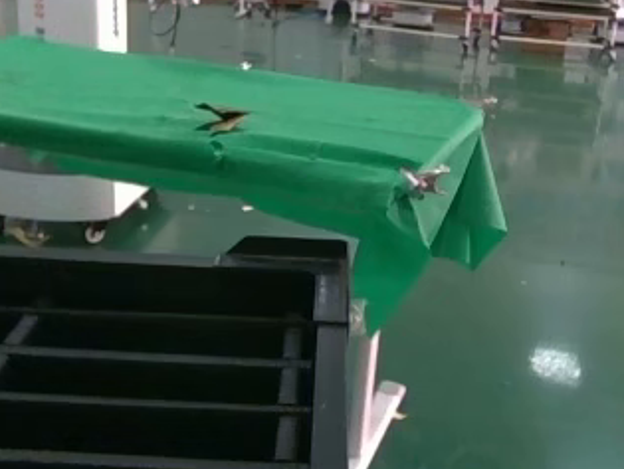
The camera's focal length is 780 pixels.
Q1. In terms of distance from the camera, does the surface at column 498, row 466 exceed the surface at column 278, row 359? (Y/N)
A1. Y

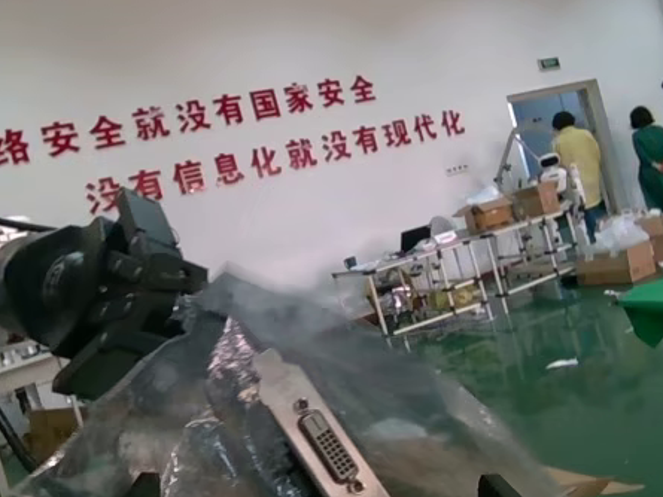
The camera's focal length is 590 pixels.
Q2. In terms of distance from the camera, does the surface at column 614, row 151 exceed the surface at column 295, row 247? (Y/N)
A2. Y

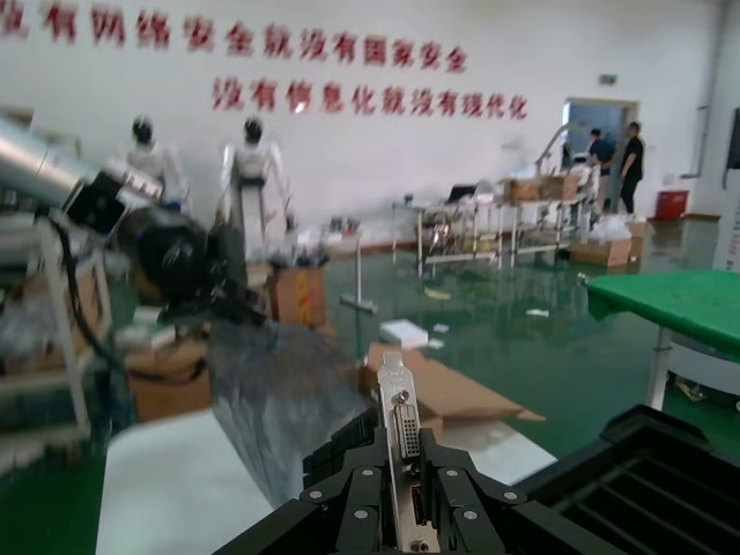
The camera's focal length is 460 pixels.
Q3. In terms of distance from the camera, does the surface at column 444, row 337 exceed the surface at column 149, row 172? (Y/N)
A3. N

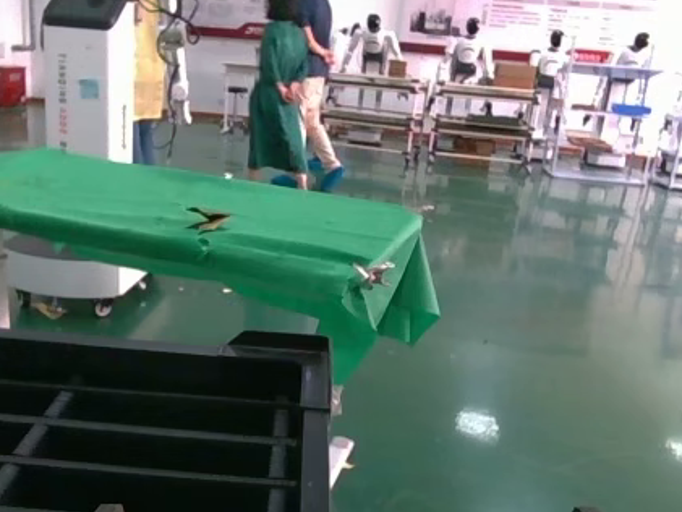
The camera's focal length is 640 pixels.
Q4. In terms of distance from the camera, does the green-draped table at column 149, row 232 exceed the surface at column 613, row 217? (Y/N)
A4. N

